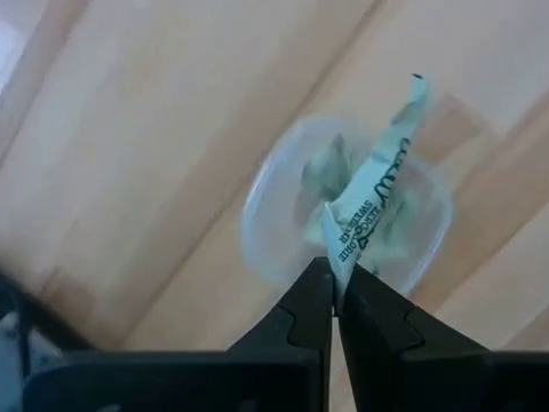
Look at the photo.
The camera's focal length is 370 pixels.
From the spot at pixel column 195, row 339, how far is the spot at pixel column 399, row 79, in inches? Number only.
8.3
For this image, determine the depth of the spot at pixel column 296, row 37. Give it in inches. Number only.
8.2
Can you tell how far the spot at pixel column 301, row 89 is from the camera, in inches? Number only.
8.4
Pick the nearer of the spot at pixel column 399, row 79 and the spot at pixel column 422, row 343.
spot at pixel column 422, row 343
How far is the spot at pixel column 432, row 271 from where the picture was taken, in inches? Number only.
8.4
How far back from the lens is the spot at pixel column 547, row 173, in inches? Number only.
7.6
